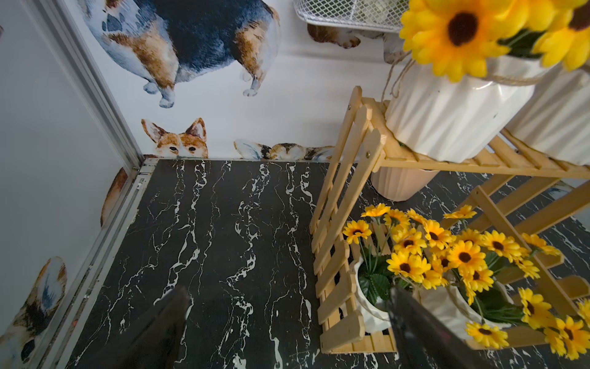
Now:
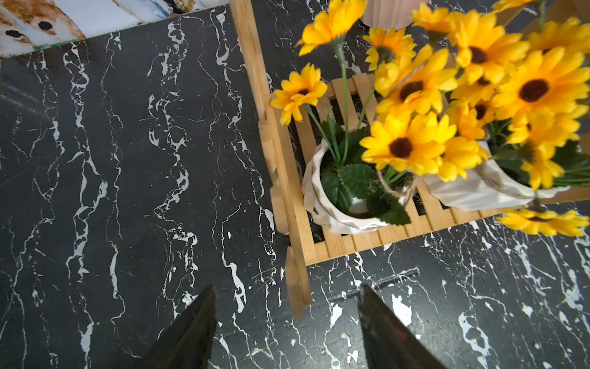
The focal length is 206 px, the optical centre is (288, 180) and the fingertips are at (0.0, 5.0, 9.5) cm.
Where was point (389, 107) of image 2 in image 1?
[399, 248]
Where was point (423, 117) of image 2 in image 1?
[414, 256]
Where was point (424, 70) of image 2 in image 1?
[413, 237]
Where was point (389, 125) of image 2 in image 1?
[399, 256]
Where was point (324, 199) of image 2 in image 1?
[360, 292]
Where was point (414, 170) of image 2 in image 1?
[412, 278]
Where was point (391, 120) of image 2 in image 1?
[400, 253]
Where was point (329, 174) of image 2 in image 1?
[363, 278]
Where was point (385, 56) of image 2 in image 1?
[394, 221]
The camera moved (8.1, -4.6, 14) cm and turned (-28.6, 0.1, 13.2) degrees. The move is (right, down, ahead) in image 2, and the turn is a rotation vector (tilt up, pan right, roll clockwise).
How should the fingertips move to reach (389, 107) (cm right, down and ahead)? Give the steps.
In image 1: (399, 248)
Lens distortion: small
Without the rotation = (399, 248) rotated by (28.6, -0.1, -13.2) degrees = (398, 116)
Shift in x = 398 − 389 = 9 px, too small to triangulate
Estimated depth ≈ 10.5 cm
Right of the camera ≈ 5.1 cm
Down from the camera ≈ -3.5 cm
From the fingertips = (right, down, depth) − fingertips = (5.1, -3.5, 10.5) − (0.0, 5.0, 9.5) = (5.1, -8.5, 1.0) cm
Between the fingers? no
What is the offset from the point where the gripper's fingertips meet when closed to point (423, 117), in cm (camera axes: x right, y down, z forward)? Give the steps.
In image 1: (414, 256)
Lens distortion: small, but non-square pixels can throw off triangulation
Estimated depth ≈ 9.9 cm
Right of the camera ≈ 6.5 cm
Down from the camera ≈ -2.8 cm
From the fingertips = (right, down, depth) − fingertips = (6.5, -2.8, 9.9) − (0.0, 5.0, 9.5) = (6.5, -7.8, 0.4) cm
Between the fingers? no
